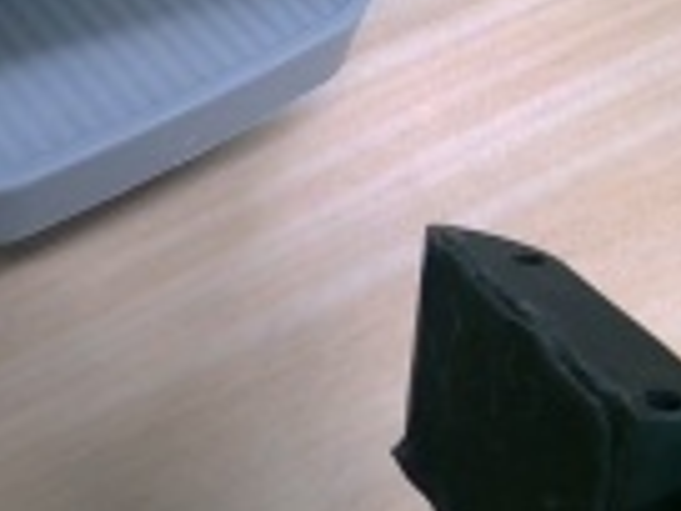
depth at the grey pedal at (107,87): 12.0 cm
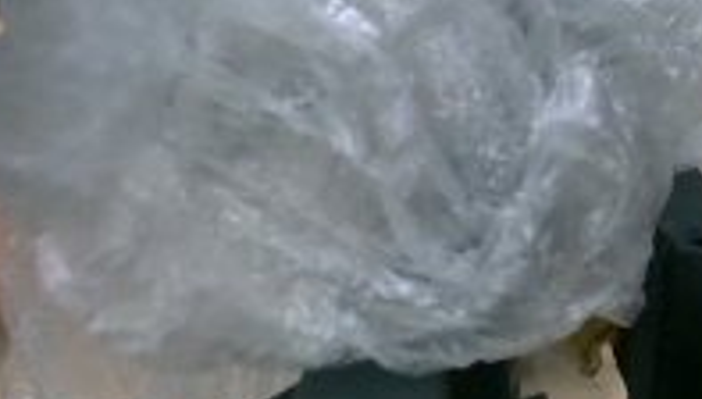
depth at point (685,325): 7.1 cm
